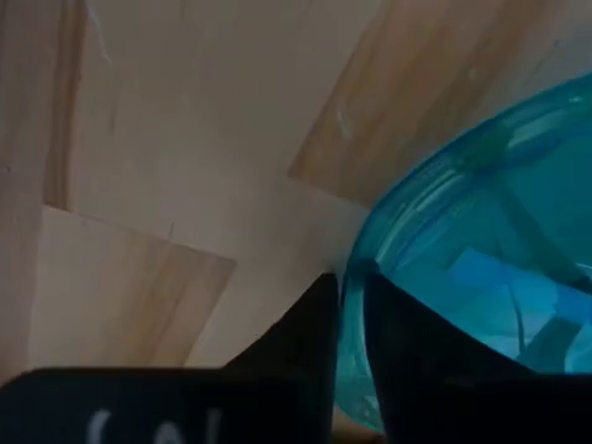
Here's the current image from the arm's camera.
Along the camera's viewing axis, the spot at (412,257) is 4.0 inches out.
Comparing the spot at (93,296) with the spot at (581,40), the object at greater depth is the spot at (93,296).
The spot at (523,310) appears at a camera distance of 4.5 inches.
The distance from the spot at (93,296) to the spot at (412,257) is 3.4 inches.
